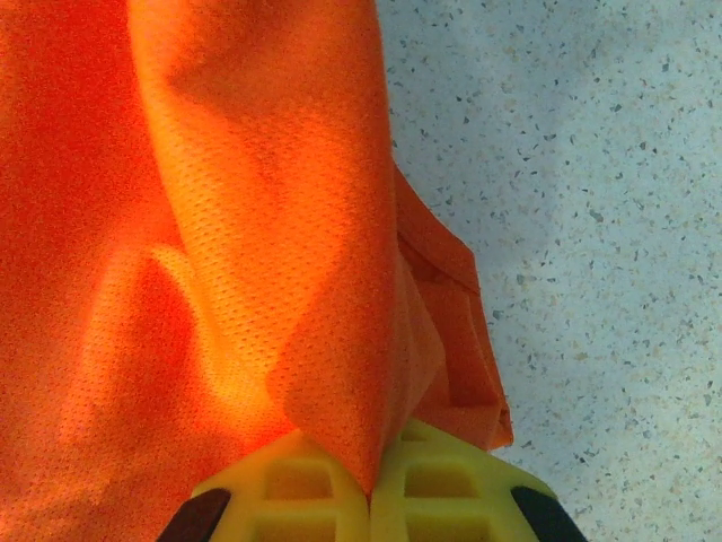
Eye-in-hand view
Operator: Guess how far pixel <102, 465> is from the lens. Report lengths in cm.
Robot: About 10.8 cm.
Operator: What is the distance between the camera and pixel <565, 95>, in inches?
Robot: 7.1 in, roughly.
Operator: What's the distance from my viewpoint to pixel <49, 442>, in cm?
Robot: Close to 10.5 cm.
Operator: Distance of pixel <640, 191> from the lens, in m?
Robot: Approximately 0.189 m.
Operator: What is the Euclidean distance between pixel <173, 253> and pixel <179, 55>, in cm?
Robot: About 5.4 cm, straight-line.
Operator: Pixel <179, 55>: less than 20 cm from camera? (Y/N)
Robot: Y
